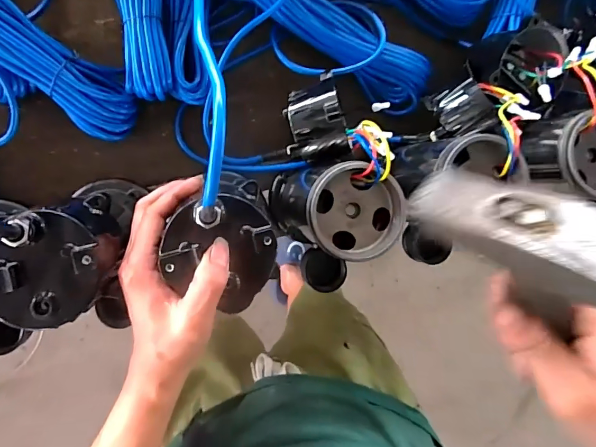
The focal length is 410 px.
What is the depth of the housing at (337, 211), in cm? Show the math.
Edge pixels: (270, 207), (406, 207)
True size ≈ 14.8 cm
Size in pixels = 406 − 270 = 136 px
Distance = focal length × true size ÷ size in pixels = 410 × 14.8 ÷ 136 = 44.6 cm
